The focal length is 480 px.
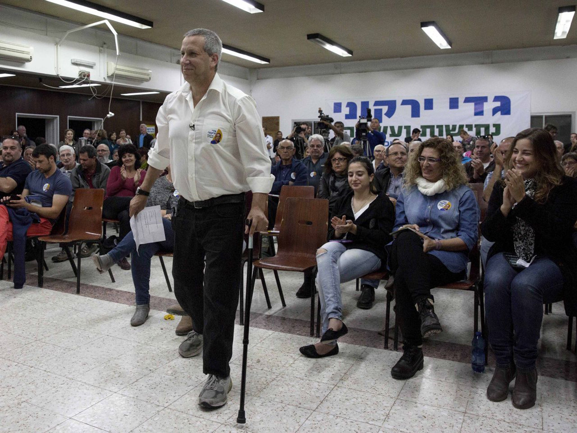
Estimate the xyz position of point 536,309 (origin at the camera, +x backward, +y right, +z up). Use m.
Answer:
(-2.04, 1.06, -0.40)

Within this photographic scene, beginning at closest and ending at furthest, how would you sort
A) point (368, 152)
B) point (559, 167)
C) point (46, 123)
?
point (559, 167) < point (368, 152) < point (46, 123)

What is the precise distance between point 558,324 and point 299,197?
6.51 ft

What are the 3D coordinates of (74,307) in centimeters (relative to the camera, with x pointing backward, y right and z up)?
(-334, -149, -64)

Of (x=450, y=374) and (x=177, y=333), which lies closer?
(x=450, y=374)

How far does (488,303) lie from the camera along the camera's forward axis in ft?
7.14

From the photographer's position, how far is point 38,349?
2.62 m

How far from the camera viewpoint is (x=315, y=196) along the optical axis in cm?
481

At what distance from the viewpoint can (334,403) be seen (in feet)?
6.73

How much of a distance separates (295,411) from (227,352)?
37 centimetres

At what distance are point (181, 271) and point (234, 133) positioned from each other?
69 centimetres

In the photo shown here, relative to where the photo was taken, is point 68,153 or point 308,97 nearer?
point 68,153

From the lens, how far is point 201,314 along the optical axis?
90.8 inches

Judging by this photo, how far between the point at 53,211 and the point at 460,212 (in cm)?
325

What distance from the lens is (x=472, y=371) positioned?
2.37 meters

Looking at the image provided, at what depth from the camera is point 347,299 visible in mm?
3641

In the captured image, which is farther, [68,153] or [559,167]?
[68,153]

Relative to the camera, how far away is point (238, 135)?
1.98 meters

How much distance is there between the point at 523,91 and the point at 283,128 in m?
5.86

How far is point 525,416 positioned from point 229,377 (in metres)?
1.23

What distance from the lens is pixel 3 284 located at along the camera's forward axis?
3936mm

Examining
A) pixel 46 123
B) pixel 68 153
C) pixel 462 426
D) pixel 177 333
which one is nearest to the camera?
pixel 462 426

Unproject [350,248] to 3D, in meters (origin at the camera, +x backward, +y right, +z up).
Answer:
(-2.87, 0.37, -0.19)
